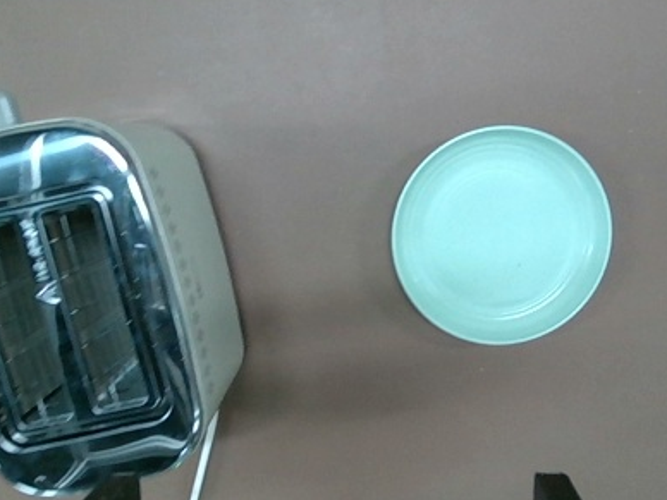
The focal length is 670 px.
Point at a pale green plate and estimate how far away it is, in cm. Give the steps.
Pixel: (501, 227)
Endpoints: (402, 285), (600, 185)
Apparent size = √((600 − 402)² + (285 − 185)²) = 222 px
Real size ≈ 19.9 cm
Distance from the camera = focal length × real size ÷ apparent size = 670 × 19.9 ÷ 222 = 60.1 cm
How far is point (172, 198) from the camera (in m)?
0.487
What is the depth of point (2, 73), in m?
0.584
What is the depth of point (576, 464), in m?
0.658
